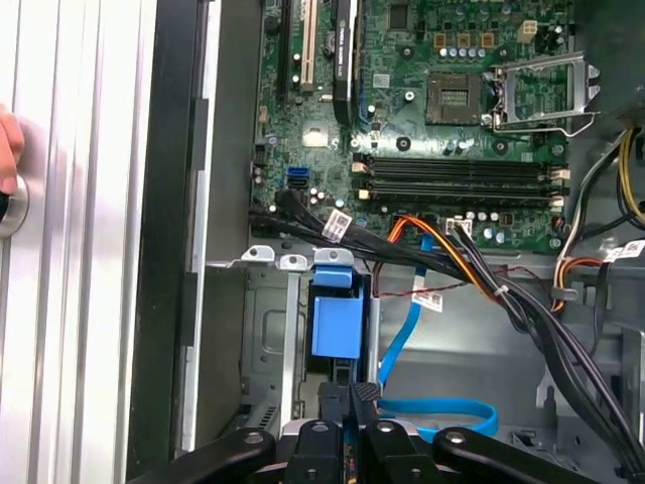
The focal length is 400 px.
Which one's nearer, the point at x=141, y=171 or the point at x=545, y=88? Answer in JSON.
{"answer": "point at x=545, y=88"}

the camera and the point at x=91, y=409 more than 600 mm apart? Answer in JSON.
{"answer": false}

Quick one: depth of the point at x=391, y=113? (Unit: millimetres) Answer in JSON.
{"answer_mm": 319}

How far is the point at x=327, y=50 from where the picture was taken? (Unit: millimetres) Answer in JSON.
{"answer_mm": 318}

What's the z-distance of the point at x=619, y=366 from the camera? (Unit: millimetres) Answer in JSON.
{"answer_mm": 301}

